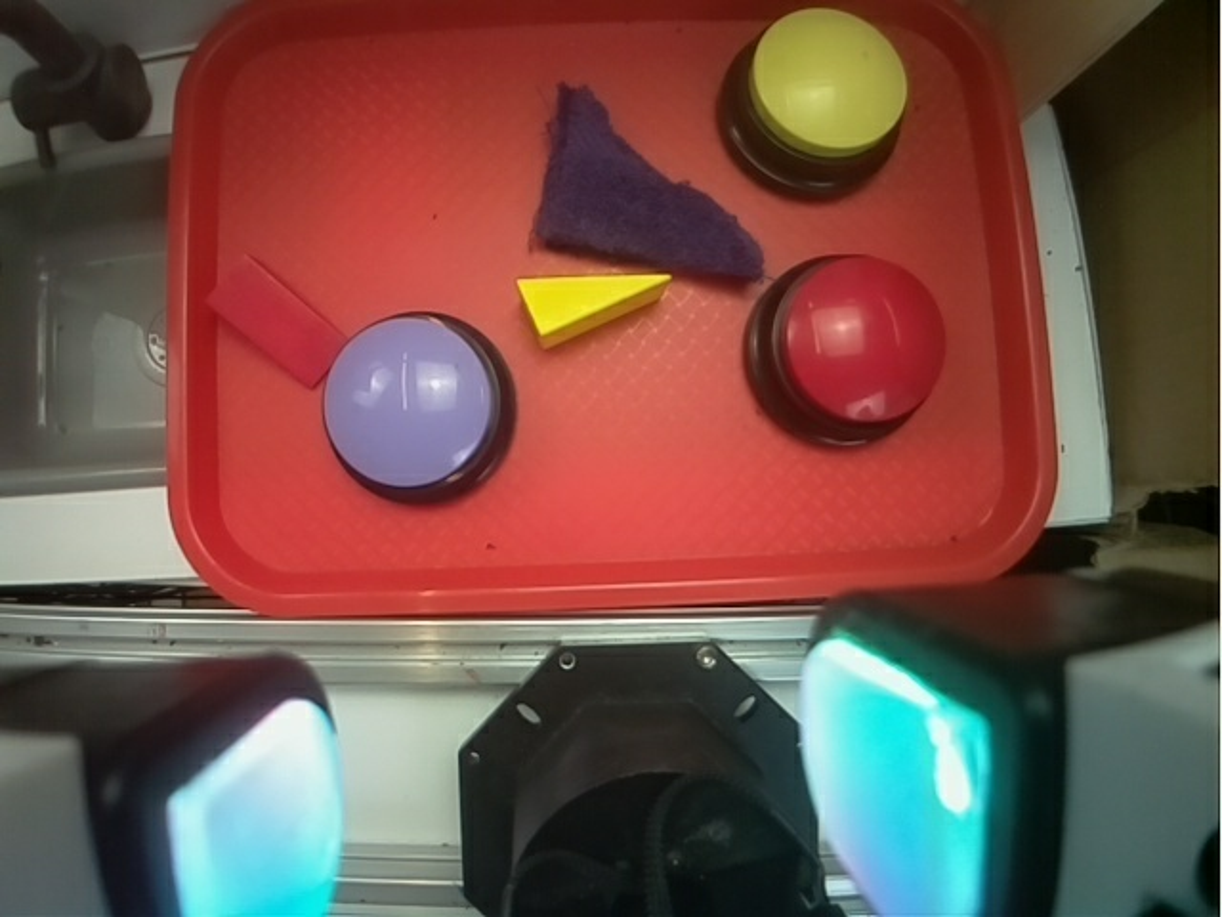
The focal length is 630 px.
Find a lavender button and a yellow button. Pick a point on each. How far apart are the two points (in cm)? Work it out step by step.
Lavender button: pixel (415, 402), depth ≈ 25.6 cm
Yellow button: pixel (825, 92), depth ≈ 26.5 cm
Gap in the image plane ≈ 22.2 cm
Depth gap = 26.5 - 25.6 = 0.9 cm
Total distance = √(gap in the image plane² + depth gap²) = √(22.2² + 0.9²) = 22.2 cm
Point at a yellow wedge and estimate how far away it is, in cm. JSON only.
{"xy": [589, 304], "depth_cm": 26.2}
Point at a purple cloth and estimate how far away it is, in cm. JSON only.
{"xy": [631, 201], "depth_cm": 27.9}
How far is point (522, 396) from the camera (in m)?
0.290
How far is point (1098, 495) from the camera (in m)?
0.301
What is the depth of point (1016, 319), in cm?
28.9
